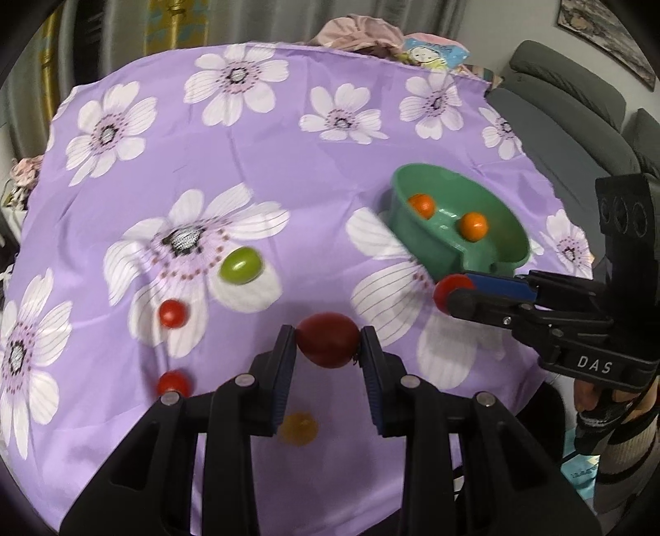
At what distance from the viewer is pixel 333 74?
1.712 ft

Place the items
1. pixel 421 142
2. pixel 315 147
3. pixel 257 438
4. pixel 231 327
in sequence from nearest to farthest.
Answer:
pixel 257 438 < pixel 231 327 < pixel 315 147 < pixel 421 142

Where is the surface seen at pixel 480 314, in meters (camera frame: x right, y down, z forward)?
(0.082, 0.024, 0.121)

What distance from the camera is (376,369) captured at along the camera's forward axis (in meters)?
0.09

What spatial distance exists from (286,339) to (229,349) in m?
0.13

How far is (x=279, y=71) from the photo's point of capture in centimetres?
46.5

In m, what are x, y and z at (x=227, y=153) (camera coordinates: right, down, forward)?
(-0.190, -0.215, 0.405)

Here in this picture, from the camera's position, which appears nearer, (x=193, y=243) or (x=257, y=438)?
(x=257, y=438)

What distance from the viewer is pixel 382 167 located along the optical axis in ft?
1.49

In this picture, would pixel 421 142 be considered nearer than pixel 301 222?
No

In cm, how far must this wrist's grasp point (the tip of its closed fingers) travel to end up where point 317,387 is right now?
9.2

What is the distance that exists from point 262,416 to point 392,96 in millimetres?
792

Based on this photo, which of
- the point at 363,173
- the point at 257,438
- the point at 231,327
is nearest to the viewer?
the point at 257,438

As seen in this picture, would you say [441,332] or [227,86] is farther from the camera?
[227,86]

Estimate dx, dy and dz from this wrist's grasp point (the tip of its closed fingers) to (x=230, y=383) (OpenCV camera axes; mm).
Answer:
(-34, 4, -56)

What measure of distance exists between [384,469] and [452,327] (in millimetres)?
144

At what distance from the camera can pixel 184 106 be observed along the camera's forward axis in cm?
40.3

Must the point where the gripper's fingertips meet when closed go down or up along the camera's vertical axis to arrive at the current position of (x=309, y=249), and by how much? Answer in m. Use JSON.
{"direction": "up", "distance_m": 0.058}

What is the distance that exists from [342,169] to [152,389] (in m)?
0.41

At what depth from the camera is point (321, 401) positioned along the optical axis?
188 mm

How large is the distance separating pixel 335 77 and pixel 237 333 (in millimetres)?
655

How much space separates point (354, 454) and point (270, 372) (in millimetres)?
137

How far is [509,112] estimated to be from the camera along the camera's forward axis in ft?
2.01

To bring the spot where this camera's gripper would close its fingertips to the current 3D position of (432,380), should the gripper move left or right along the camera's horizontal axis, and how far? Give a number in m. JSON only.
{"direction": "right", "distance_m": 0.093}

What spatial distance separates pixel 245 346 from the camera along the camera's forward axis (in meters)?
0.21

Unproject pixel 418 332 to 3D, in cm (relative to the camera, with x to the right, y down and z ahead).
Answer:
(8.5, 6.2, 23.2)

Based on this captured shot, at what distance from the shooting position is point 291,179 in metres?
0.37
